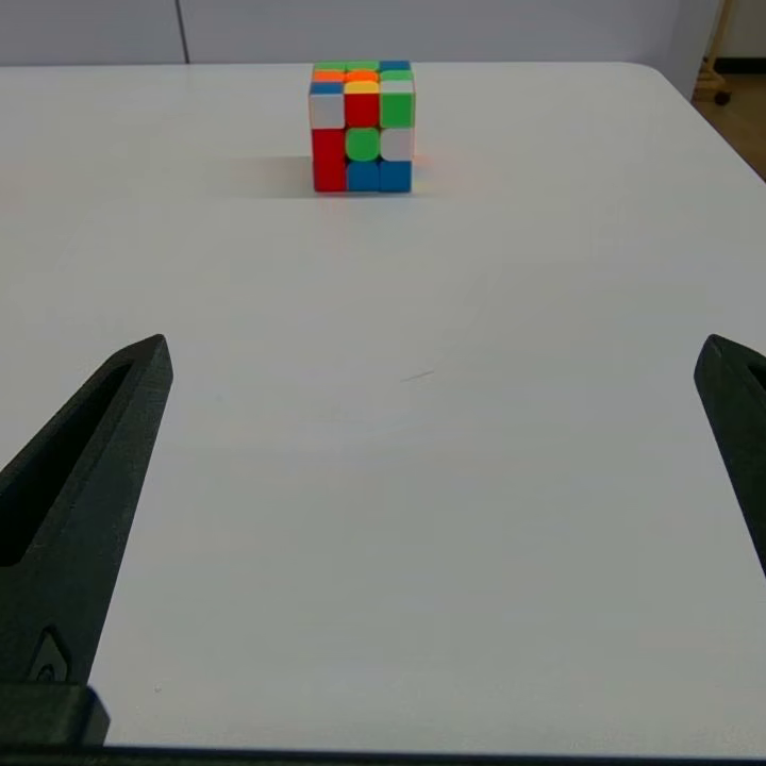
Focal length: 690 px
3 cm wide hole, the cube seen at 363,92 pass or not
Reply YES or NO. NO
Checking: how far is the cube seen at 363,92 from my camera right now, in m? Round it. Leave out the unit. 0.40
